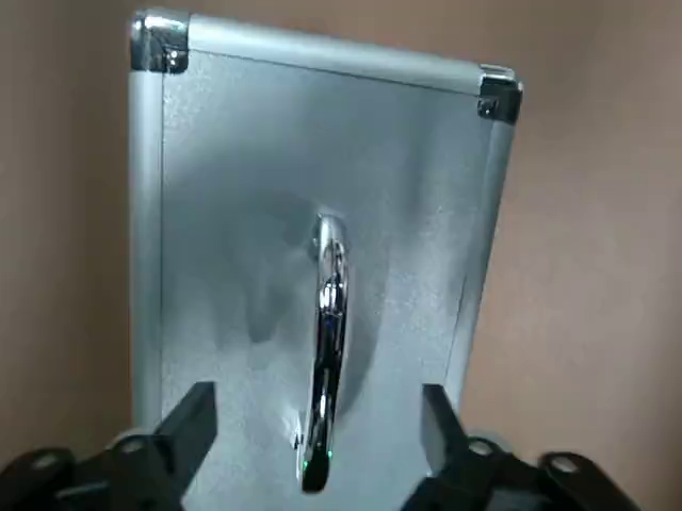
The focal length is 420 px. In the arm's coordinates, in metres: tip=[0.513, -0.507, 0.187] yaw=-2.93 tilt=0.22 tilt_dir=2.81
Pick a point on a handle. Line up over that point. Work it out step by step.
Handle: pixel (330, 233)
Going straight down, the gripper lands at: (320, 395)
Gap right in the picture ≈ 0.007 m
Gap up in the picture ≈ 0.060 m
Picture right, in the arm's axes = (cos(yaw), sin(yaw)) = (cos(-2.93), sin(-2.93)) = (-0.978, -0.210)
Picture up, in the arm's axes = (-sin(yaw), cos(yaw)) = (0.210, -0.978)
Move = gap right * picture right + gap up * picture up = 0.007 * (-0.978, -0.210) + 0.060 * (0.210, -0.978) = (0.006, -0.060) m
Target = tip + move = (0.513, -0.507) + (0.006, -0.060) = (0.519, -0.567) m
Distance to move = sqrt(0.006^2 + (-0.060)^2) = 0.060 m
Lined up before the move (within 0.02 m)? 0.060 >= 0.02, so no
